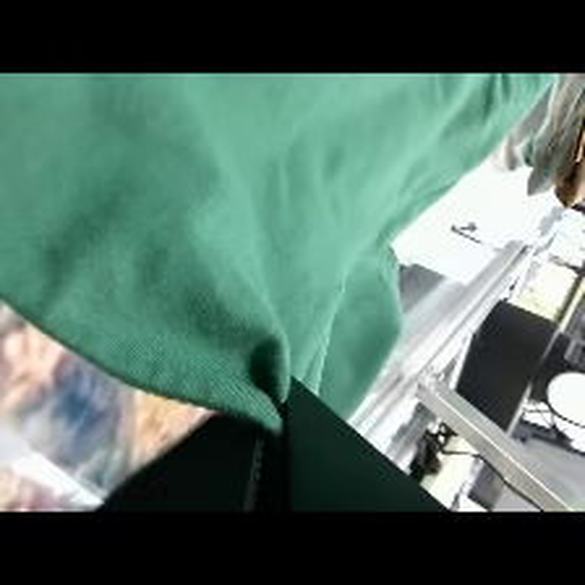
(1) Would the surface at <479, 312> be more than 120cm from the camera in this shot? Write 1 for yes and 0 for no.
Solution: 0
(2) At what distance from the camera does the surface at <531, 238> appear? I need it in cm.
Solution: 85cm
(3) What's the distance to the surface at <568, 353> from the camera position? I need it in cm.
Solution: 65cm
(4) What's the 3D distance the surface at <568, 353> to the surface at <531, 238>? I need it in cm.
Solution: 25cm
